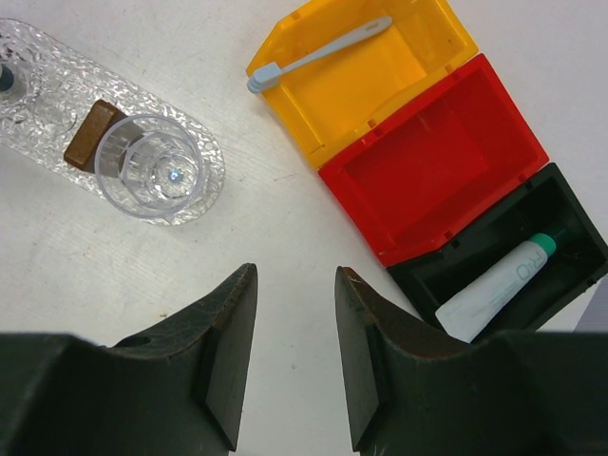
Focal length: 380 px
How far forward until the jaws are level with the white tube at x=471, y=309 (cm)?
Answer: 9.7 cm along the approach axis.
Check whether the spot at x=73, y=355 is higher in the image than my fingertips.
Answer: No.
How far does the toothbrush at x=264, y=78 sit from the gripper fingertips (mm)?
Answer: Roughly 234 mm.
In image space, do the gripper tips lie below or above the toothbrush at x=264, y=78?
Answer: In the picture, the gripper tips are below the toothbrush at x=264, y=78.
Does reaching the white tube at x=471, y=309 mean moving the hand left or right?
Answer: Right, judging by the image.
